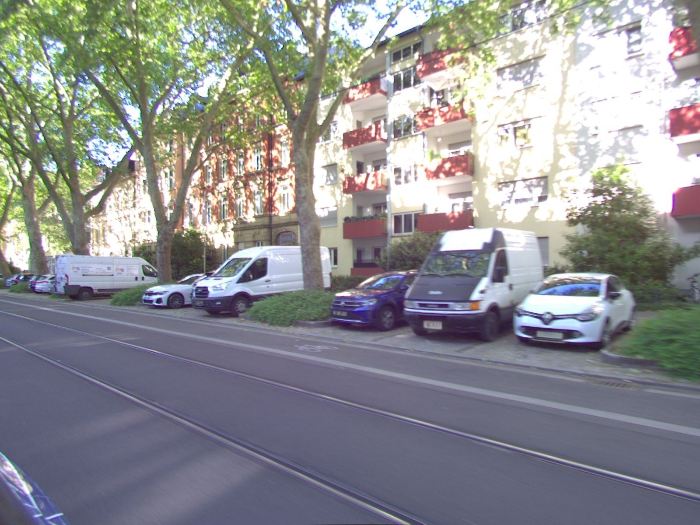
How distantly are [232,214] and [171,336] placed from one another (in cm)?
2715

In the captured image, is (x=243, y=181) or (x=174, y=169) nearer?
(x=243, y=181)

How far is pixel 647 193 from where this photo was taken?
668 inches

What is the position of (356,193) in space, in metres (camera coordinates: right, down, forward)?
(0.41, -4.13, 26.75)

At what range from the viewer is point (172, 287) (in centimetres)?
1846

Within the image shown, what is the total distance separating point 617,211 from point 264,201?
23929mm

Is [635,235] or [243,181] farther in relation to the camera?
[243,181]

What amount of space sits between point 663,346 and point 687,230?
1252cm

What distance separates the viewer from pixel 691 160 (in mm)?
16069

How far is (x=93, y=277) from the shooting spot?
24972 mm

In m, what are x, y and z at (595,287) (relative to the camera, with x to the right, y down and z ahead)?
(6.03, 0.60, 10.53)

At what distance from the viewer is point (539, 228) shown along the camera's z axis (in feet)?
65.1

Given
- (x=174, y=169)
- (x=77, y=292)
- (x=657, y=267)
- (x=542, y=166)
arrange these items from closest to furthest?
(x=657, y=267) → (x=542, y=166) → (x=77, y=292) → (x=174, y=169)

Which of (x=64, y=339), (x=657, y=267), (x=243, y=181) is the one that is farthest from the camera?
(x=243, y=181)

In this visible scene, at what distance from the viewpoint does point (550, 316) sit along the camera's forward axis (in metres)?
8.31

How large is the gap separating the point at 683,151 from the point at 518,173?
20.8 feet

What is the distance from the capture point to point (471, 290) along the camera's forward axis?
9.06m

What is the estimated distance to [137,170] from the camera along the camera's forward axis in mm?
50295

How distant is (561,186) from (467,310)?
1317 centimetres

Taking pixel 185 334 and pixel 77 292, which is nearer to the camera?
pixel 185 334

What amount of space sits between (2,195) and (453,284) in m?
63.4

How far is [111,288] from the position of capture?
84.0 ft

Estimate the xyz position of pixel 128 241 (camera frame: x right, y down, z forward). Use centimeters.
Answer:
(-2567, -235, 5166)
